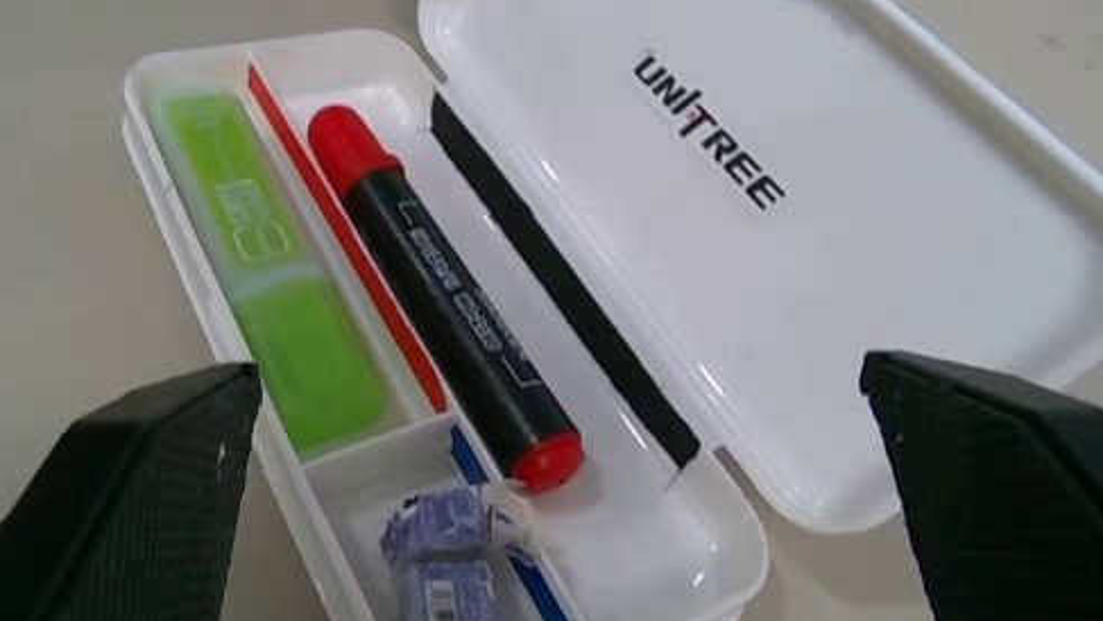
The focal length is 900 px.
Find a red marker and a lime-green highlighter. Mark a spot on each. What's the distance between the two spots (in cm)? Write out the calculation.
Red marker: pixel (442, 295), depth ≈ 21.8 cm
Lime-green highlighter: pixel (272, 266), depth ≈ 21.7 cm
Offset in the image plane ≈ 4.2 cm
Depth offset = 21.8 − 21.7 = 0.1 cm
Distance = √(offset in the image plane² + depth offset²) = √(4.2² + 0.1²) = 4.2 cm
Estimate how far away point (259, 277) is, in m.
0.214
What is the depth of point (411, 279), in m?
0.222
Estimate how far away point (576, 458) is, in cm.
20.5
